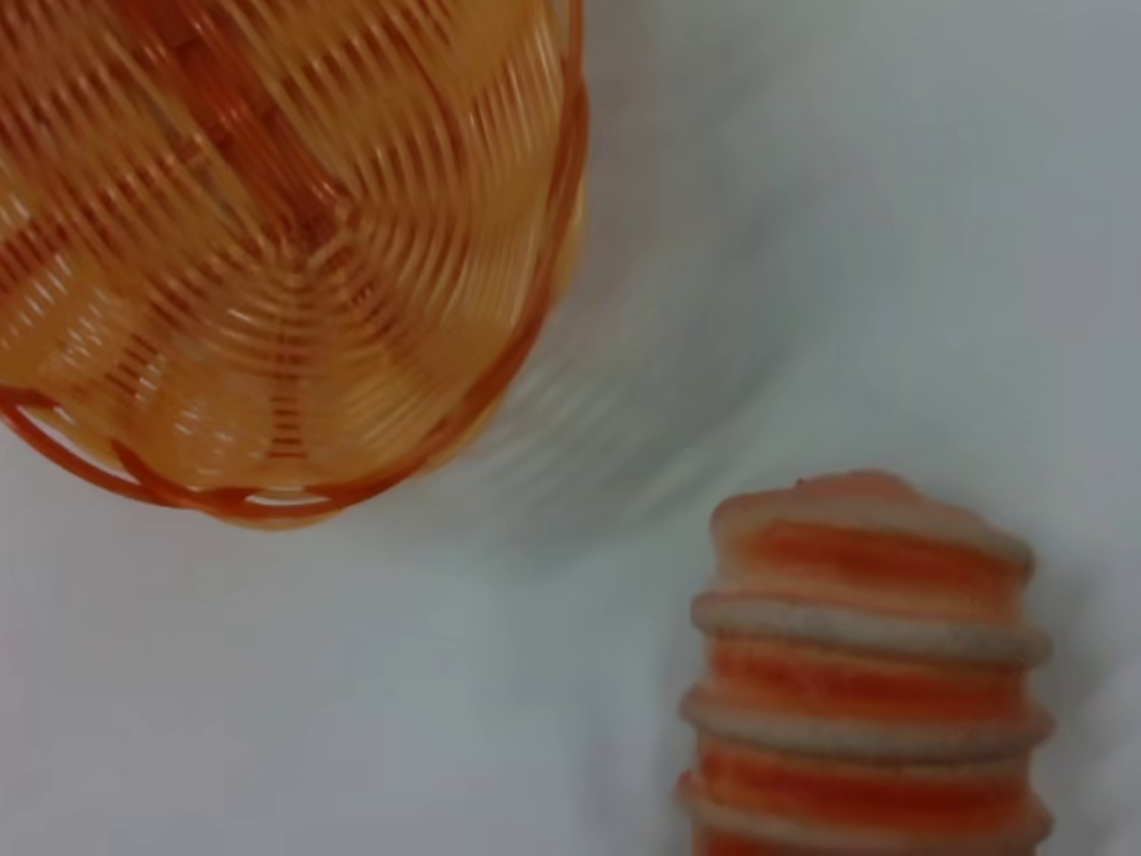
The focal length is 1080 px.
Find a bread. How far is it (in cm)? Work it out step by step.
Pixel: (867, 685)
Opposite edges: (705, 664), (1038, 664)
Span in pixels = 1038 - 705 = 333 px
True span ≈ 5.2 cm
Distance from the camera = focal length * true span / span in pixels = 1080 * 5.2 / 333 = 16.9 cm
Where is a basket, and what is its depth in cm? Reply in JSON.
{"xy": [268, 250], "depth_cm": 19.6}
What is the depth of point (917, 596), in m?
0.17
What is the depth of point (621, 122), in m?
0.21
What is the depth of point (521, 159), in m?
0.19
